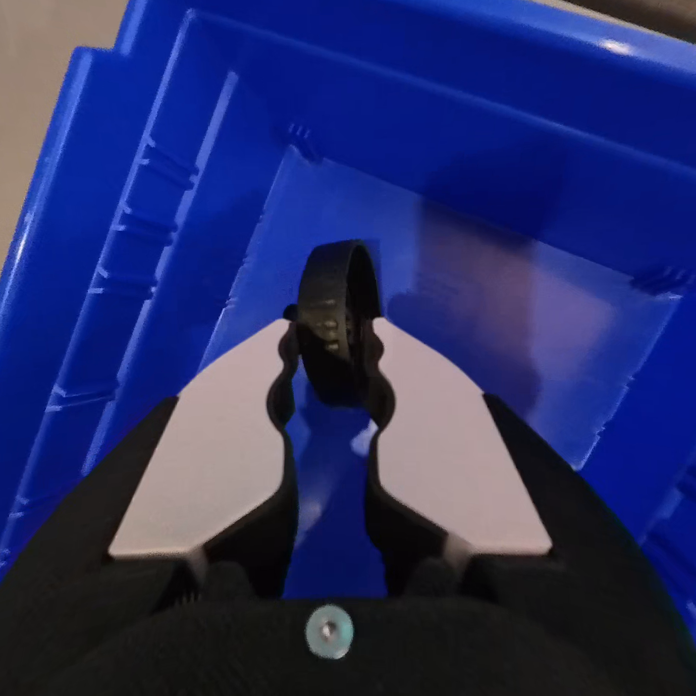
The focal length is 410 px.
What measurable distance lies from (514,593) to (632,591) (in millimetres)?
17

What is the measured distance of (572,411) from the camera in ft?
0.582

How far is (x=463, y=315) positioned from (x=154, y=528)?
6.00 inches

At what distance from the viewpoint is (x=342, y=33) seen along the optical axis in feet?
0.352

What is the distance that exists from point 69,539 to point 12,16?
0.321 m

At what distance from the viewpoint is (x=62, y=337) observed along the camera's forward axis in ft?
0.450

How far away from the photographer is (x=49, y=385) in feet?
0.461

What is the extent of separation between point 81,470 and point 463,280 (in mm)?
187

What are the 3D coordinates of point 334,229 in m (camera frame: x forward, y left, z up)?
(0.196, 0.007, 0.058)

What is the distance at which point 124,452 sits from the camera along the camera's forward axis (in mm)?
79

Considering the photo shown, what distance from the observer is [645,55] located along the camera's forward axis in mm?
79

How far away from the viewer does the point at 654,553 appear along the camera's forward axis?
124mm

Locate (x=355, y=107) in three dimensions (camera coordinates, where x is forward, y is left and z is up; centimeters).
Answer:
(13.9, -0.2, 8.2)

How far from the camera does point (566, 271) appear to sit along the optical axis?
0.574 feet

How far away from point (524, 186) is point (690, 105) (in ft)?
0.186

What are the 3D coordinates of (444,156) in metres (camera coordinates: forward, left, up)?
(0.145, -0.033, 0.068)

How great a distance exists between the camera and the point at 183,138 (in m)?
0.144
